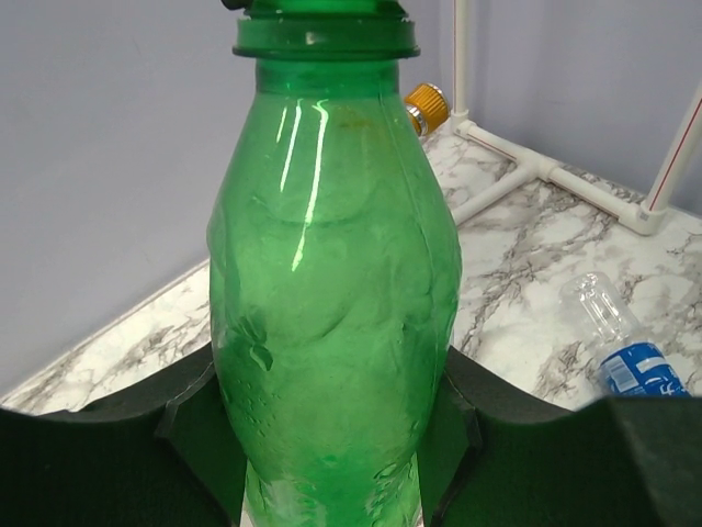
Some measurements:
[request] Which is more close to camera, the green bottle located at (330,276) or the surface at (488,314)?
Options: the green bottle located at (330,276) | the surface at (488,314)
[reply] the green bottle located at (330,276)
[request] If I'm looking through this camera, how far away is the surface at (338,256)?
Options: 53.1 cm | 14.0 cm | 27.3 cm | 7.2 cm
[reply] 7.2 cm
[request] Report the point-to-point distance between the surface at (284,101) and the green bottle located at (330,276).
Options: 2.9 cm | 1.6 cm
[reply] 2.9 cm
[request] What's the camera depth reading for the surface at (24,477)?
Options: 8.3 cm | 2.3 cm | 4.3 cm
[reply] 4.3 cm
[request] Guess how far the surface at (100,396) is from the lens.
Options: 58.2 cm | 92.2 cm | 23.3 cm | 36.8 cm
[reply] 58.2 cm
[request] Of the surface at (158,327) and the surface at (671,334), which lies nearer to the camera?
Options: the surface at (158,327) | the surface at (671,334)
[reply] the surface at (671,334)
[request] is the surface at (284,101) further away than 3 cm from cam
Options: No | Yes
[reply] Yes
